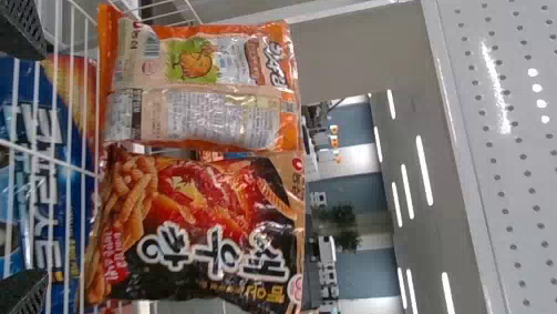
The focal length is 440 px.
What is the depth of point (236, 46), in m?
0.460
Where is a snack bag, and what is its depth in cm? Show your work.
Position in the image: (206, 87)
Opposite edges: (101, 73), (297, 89)
Span in the image = sqrt((297 - 101)^2 + (89 - 73)^2) = 197 px
True span: about 20.8 cm
Depth = focal length * true span / span in the image = 440 * 20.8 / 197 = 46.5 cm
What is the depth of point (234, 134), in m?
0.438
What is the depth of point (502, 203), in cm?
39.5
